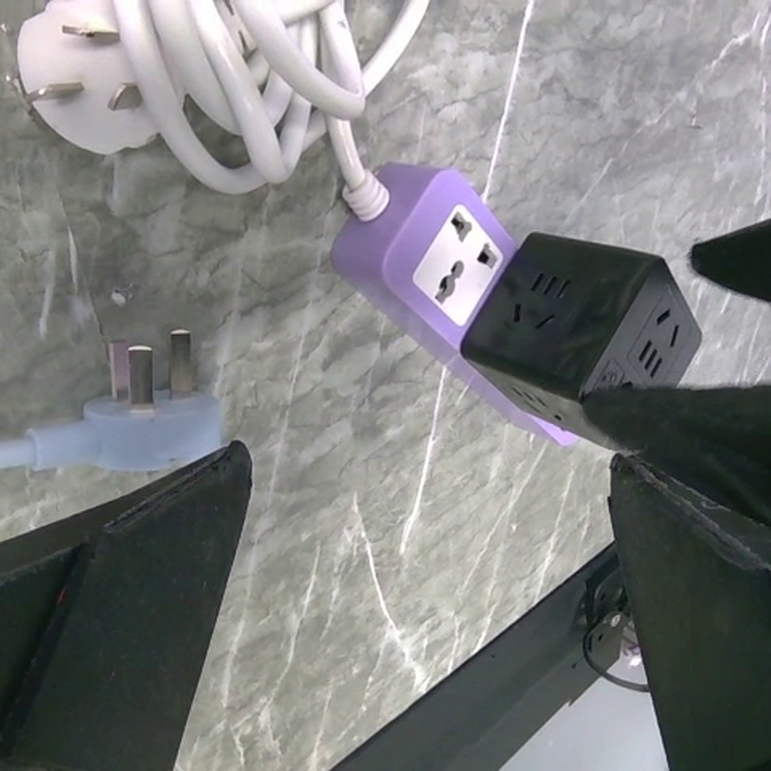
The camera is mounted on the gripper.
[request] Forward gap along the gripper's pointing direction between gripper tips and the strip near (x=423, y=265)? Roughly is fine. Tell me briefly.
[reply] 0.09 m along the approach axis.
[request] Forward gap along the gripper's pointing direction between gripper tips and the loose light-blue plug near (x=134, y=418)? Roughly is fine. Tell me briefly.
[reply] 0.02 m along the approach axis.
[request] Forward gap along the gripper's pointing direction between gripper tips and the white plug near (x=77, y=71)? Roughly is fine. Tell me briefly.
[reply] 0.07 m along the approach axis.
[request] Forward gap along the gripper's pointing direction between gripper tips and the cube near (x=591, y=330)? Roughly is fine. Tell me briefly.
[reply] 0.07 m along the approach axis.
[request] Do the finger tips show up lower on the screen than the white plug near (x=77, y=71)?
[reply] Yes.
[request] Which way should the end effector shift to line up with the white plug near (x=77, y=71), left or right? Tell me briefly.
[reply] Left, no doubt.
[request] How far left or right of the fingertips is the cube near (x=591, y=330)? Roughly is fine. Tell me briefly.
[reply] I'd say 0.05 m to the right.
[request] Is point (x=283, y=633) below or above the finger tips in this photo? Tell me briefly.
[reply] Point (x=283, y=633) appears below the finger tips in the photo.
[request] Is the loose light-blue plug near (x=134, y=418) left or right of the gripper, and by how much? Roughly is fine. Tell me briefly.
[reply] My estimate is 0.08 m to the left.
